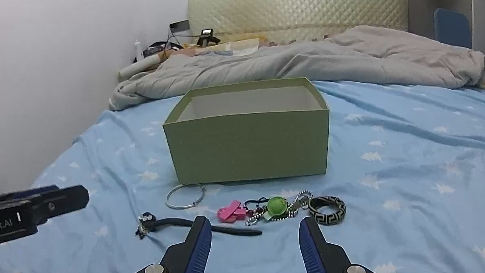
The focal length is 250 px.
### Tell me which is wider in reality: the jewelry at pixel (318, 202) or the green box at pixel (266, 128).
green box

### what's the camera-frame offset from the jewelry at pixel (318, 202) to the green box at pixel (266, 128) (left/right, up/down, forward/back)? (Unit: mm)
left 67 / up 98 / forward 25

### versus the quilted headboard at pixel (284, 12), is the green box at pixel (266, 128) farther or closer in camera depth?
closer

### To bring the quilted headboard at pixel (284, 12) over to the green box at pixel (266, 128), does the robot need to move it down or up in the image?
down

